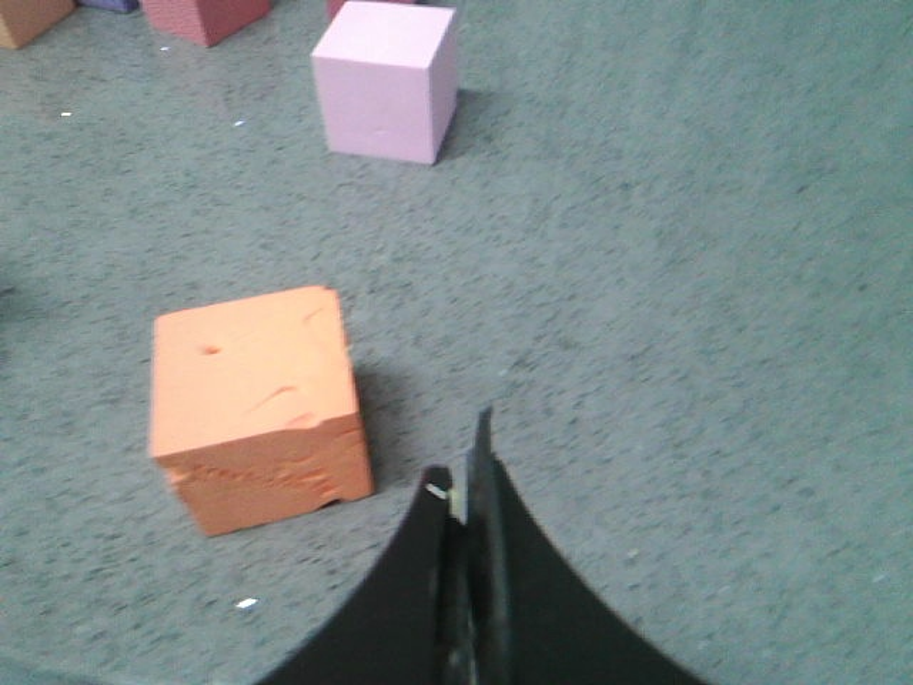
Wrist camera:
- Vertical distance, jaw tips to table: 14.0 cm
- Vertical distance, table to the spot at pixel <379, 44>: 6.1 cm
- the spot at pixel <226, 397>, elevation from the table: 6.0 cm
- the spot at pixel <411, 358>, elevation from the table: 0.0 cm
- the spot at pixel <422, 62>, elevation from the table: 6.1 cm
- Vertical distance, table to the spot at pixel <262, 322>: 6.0 cm
